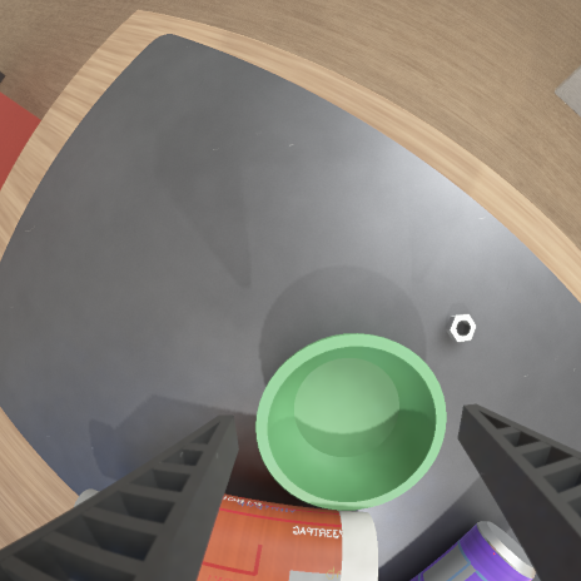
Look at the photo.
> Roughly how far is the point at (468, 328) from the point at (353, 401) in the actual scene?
approximately 0.068 metres
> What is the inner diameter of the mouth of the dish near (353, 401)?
approximately 0.070 metres
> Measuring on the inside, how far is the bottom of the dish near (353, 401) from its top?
approximately 0.029 metres
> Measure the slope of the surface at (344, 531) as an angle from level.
approximately 81°
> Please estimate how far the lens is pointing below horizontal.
approximately 85°
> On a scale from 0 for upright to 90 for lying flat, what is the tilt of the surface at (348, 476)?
approximately 22°
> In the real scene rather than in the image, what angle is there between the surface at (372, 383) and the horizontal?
approximately 0°
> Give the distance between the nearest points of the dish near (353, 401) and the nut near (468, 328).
approximately 0.028 metres
